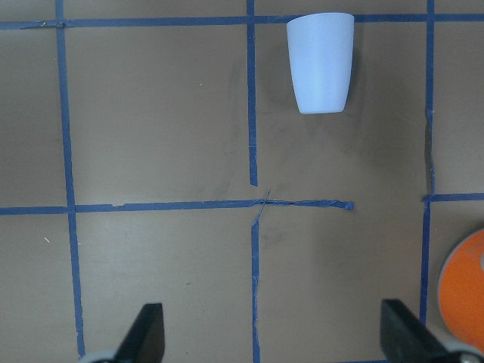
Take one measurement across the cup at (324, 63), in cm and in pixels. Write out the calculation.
Physical size ≈ 7.2 cm
Opposite edges: (290, 63), (352, 63)
Apparent size = 352 − 290 = 62 px
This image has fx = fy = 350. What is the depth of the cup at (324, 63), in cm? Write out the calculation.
Distance from the camera = focal length × physical size / apparent size = 350 × 7.2 / 62 = 40.6 cm
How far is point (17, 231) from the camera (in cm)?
47.1
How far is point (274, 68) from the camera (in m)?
0.461
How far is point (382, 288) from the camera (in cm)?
49.8
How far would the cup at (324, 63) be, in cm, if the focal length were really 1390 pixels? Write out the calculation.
Distance from the camera = focal length × physical size / apparent size = 1390 × 7.2 / 62 = 161.4 cm
